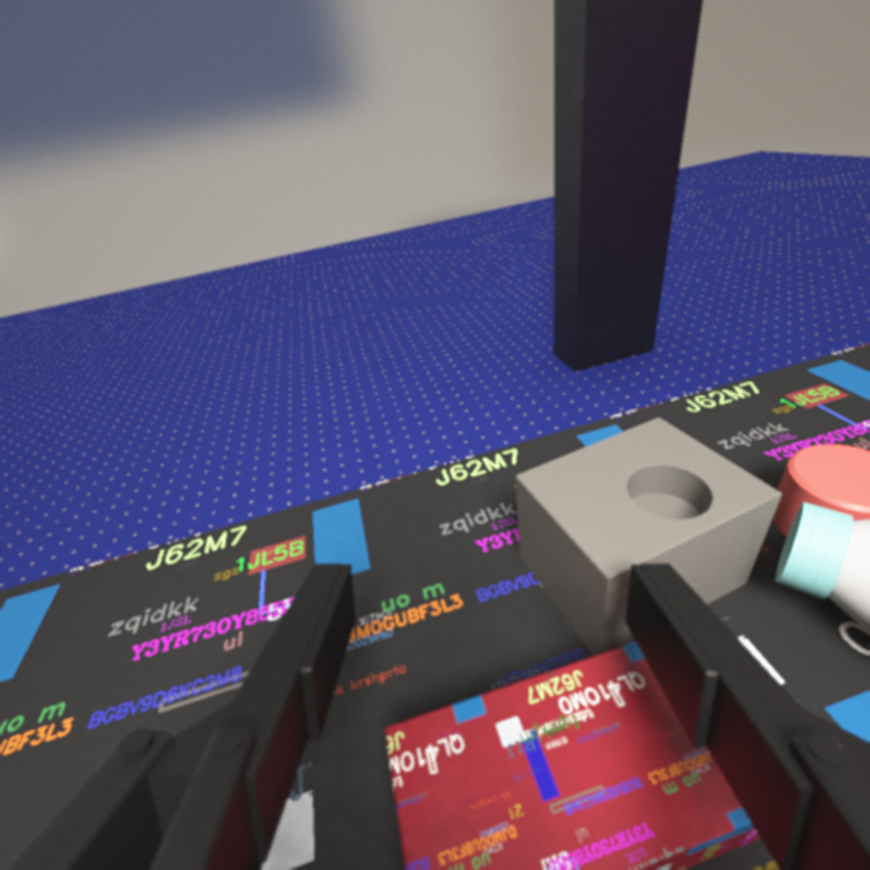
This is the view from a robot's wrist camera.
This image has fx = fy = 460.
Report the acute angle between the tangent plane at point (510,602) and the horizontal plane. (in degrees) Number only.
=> 0
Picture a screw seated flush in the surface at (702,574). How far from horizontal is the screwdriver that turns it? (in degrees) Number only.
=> 0
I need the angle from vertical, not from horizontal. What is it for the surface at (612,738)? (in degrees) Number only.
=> 90
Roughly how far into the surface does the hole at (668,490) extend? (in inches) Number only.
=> 0.6
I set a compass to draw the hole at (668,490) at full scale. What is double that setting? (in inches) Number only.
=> 1.1
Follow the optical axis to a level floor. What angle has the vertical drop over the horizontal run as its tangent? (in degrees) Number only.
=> 36
